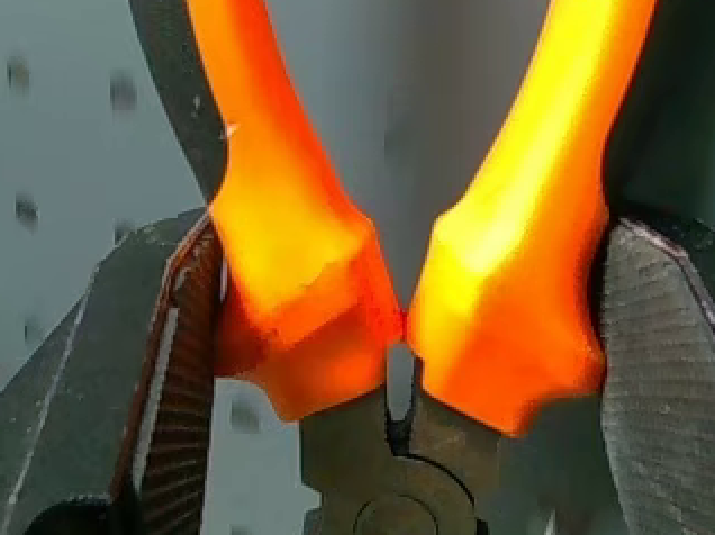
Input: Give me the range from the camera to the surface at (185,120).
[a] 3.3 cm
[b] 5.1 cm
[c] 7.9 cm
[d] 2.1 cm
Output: c
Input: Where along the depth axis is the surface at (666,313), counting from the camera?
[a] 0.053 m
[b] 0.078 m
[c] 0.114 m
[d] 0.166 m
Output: b
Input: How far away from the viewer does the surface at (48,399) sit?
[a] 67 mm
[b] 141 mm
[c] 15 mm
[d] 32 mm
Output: a
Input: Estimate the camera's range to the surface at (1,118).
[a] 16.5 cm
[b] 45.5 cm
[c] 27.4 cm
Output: a
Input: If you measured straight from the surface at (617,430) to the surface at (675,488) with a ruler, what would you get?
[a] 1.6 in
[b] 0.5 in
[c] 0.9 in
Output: b
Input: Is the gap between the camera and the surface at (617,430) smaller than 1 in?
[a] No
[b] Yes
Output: a
